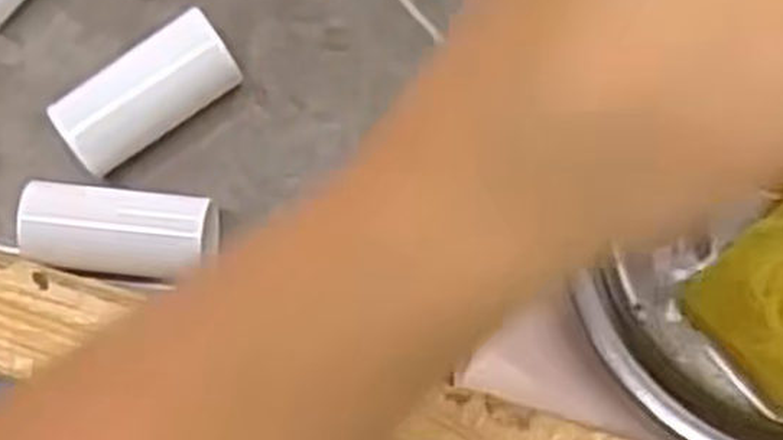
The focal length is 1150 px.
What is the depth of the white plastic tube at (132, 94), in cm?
28.8
